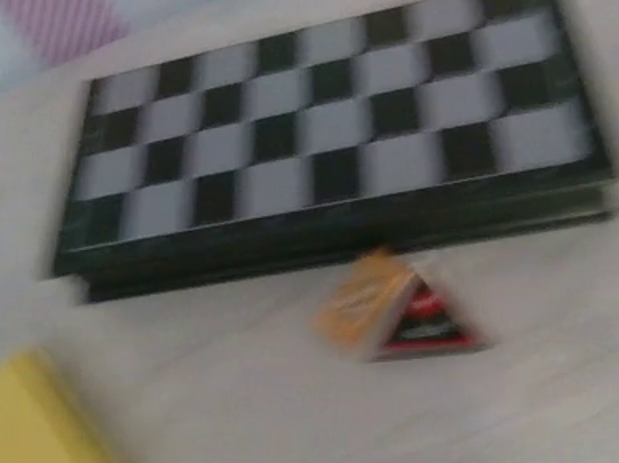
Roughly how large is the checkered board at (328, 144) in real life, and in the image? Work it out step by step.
Physical size ≈ 34.3 cm
Opposite edges: (66, 204), (585, 86)
Size in the image = √((585 − 66)² + (204 − 86)²) = 532 px
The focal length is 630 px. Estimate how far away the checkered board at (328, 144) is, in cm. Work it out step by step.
Distance from the camera = focal length × physical size ÷ size in the image = 630 × 34.3 ÷ 532 = 40.6 cm
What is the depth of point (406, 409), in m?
0.346
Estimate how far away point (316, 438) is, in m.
0.351
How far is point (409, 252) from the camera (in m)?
0.389
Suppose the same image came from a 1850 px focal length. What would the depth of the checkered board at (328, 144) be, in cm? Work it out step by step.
Distance from the camera = focal length × physical size ÷ size in the image = 1850 × 34.3 ÷ 532 = 119.3 cm
